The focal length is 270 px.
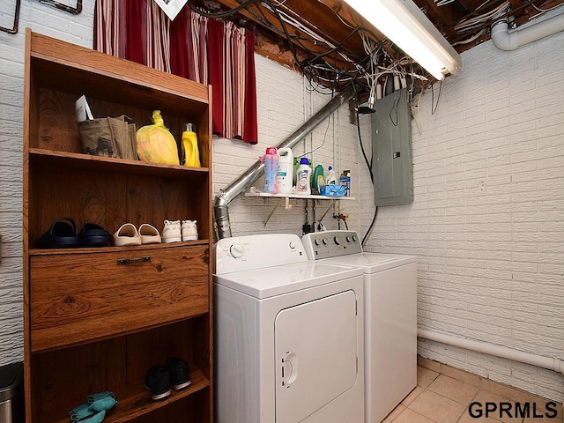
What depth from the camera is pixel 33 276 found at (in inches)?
36.6

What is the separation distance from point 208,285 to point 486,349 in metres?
2.07

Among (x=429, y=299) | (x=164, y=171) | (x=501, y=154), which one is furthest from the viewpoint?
(x=429, y=299)

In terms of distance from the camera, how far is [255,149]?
80.3 inches

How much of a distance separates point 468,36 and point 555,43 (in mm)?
543

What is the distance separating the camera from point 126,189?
4.72 ft

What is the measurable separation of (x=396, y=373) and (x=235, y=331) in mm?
1215

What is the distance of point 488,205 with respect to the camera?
6.53ft

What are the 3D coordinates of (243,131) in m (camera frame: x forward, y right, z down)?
(1.92, -0.27, -0.57)

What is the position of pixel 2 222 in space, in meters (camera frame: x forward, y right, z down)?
(1.20, -1.25, 0.05)

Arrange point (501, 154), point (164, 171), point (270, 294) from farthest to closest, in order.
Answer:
1. point (501, 154)
2. point (164, 171)
3. point (270, 294)

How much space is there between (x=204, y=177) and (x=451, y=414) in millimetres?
2142

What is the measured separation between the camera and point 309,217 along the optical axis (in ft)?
8.02

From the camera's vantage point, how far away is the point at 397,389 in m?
1.80

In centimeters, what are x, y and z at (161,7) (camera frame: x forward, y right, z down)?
(148, -66, -113)

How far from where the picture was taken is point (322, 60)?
242cm

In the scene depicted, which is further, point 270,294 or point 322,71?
point 322,71

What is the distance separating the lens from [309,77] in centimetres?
242

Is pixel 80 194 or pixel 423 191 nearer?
pixel 80 194

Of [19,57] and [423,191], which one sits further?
[423,191]

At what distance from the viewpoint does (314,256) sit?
190 centimetres

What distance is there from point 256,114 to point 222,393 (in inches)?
69.0

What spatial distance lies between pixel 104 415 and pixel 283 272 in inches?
38.5
